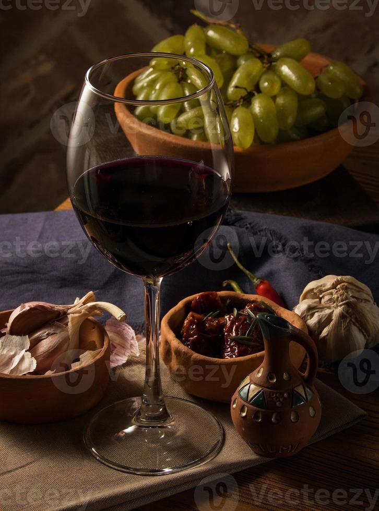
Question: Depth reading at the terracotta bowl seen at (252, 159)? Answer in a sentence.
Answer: The camera is 75.8 cm from the terracotta bowl seen at (252, 159).

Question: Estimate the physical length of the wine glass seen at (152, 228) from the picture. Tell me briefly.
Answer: 22.2 cm, roughly.

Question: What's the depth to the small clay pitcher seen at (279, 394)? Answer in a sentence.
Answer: I'd estimate 52.6 cm.

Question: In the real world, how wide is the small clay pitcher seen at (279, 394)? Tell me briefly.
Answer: 4.5 cm or so.

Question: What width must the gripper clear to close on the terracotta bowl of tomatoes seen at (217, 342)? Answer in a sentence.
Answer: I'd estimate 8.4 cm.

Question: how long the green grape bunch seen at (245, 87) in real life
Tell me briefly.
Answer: Approximately 17.3 cm.

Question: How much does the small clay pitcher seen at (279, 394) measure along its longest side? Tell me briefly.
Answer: Somewhere around 7.4 cm.

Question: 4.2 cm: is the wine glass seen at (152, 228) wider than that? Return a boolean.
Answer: True

